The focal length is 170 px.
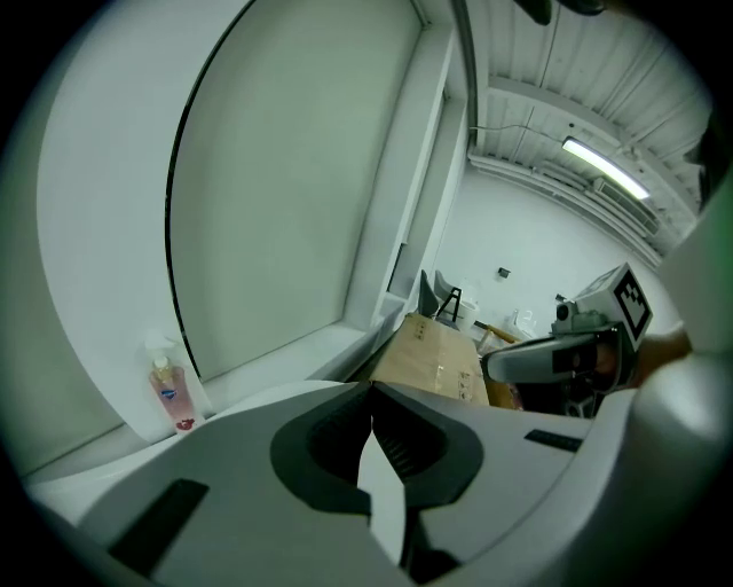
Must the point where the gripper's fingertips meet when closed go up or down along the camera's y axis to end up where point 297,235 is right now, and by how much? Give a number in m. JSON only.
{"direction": "up", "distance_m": 0.272}

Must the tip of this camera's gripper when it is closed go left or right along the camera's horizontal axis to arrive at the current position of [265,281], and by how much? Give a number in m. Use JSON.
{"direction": "left", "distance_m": 0.355}

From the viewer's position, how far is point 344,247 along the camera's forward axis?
32.51 inches

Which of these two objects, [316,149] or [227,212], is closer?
[227,212]

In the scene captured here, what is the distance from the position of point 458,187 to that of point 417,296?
178.9cm

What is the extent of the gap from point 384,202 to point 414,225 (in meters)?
0.875

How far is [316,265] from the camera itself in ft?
2.370

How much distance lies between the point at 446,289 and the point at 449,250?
4.129 ft

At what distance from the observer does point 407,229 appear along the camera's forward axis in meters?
1.540

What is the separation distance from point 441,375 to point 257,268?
813mm

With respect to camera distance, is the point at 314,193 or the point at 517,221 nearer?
the point at 314,193

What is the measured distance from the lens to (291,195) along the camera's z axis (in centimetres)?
48.8

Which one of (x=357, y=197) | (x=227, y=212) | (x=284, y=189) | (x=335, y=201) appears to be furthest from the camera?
(x=357, y=197)

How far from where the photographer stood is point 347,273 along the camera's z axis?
0.939 meters

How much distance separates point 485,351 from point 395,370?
2.736 ft

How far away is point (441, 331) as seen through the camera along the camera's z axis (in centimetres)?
103.0

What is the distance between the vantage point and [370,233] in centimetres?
87.7

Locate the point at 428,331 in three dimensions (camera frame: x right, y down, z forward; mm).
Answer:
(366, 209, 990)

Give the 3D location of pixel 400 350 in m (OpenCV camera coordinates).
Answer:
(0.150, 0.244, 0.766)

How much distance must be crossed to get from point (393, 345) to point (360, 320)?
31.0cm

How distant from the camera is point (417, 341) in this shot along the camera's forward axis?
0.870 m

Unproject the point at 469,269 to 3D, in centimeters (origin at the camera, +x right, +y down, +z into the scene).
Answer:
(174.0, -46.1, 271.1)

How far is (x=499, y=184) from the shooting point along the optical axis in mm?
2156

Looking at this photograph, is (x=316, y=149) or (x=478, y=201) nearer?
(x=316, y=149)

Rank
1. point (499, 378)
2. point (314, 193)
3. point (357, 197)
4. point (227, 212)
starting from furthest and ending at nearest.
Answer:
point (357, 197) → point (314, 193) → point (227, 212) → point (499, 378)

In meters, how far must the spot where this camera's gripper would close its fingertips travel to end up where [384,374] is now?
0.545

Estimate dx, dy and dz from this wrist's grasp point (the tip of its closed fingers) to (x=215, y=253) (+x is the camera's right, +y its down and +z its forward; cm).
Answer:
(-41.0, -16.8, 25.8)
